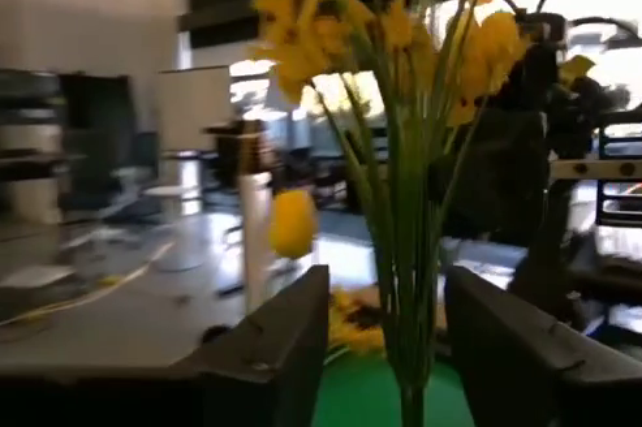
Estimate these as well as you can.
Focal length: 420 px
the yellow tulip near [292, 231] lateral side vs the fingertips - Left
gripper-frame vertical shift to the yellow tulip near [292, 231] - Down by 55mm
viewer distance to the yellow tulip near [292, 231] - 283mm
